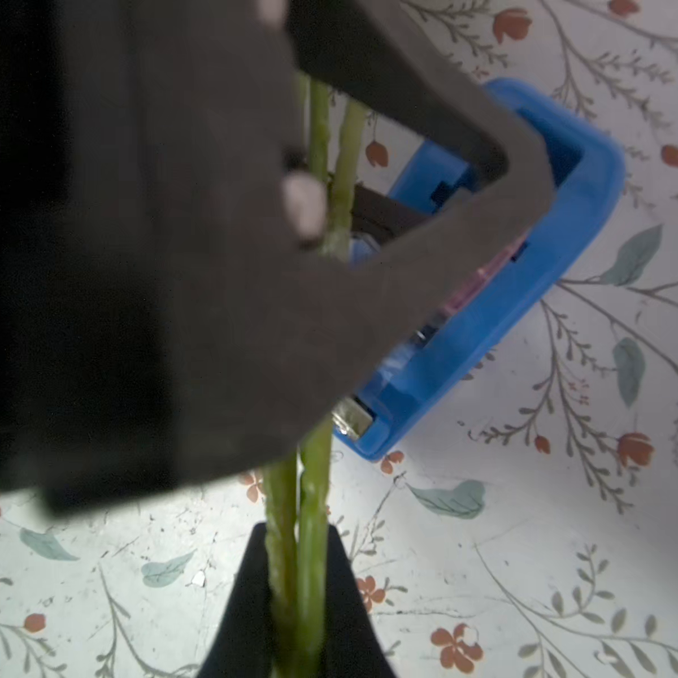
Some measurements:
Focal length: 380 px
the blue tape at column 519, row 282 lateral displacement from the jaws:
right by 6.2 centimetres
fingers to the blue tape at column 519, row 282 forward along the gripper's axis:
3.9 centimetres
